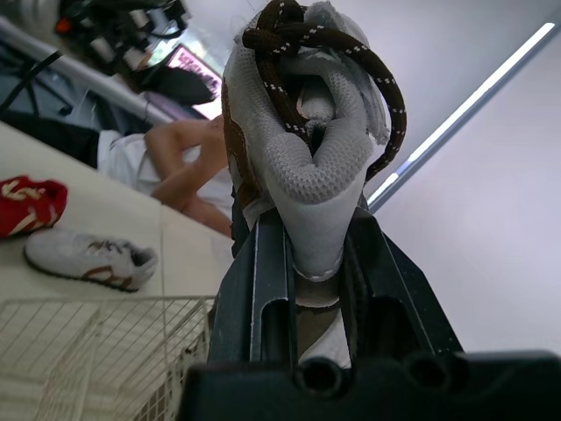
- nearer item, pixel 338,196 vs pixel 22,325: pixel 338,196
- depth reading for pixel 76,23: 271mm
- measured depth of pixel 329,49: 75mm
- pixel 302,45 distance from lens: 75mm
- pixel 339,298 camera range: 79mm
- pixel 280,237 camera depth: 71mm
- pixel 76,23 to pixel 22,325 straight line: 310mm
